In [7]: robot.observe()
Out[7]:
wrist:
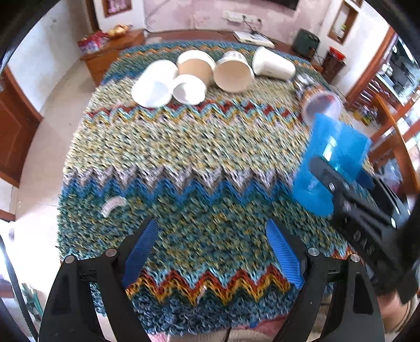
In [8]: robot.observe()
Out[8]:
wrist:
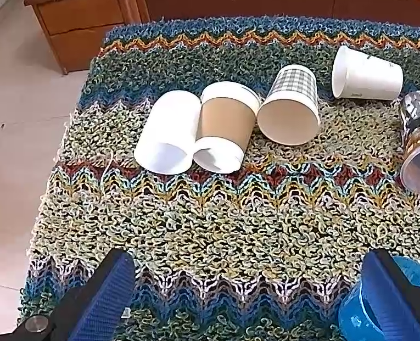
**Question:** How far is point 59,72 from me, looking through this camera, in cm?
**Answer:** 159.0 centimeters, roughly.

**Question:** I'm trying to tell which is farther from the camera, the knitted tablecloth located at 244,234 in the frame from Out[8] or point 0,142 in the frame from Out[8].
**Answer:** Point 0,142 in the frame from Out[8], I'd say.

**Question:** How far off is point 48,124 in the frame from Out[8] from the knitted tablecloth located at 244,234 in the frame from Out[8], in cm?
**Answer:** Approximately 133.9 centimeters.

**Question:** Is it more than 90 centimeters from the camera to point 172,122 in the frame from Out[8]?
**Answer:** no

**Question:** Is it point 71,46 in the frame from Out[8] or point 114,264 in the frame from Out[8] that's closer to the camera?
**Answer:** That's point 114,264 in the frame from Out[8].

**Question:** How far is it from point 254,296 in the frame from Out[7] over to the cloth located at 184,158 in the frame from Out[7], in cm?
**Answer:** About 21.0 centimeters apart.

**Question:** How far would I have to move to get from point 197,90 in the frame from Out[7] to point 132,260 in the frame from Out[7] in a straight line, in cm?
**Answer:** Around 23.9 centimeters, point to point.

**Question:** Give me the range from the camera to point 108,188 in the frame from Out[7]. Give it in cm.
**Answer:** It's roughly 19.7 centimeters from the lens.

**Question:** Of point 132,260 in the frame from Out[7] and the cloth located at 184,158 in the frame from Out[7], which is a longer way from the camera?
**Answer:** The cloth located at 184,158 in the frame from Out[7], I'd say.

